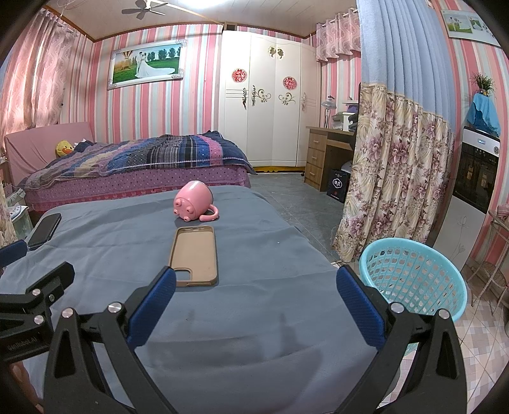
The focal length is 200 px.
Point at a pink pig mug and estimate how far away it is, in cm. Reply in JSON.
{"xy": [192, 204], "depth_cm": 39.5}
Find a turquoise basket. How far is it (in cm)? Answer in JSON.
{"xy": [414, 277], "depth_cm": 33.3}
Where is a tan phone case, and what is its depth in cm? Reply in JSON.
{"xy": [195, 255], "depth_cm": 30.7}
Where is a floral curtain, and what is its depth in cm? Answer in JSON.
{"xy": [391, 172], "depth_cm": 77.8}
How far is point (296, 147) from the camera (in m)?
2.867
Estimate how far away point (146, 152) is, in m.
1.190
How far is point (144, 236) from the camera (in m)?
0.345
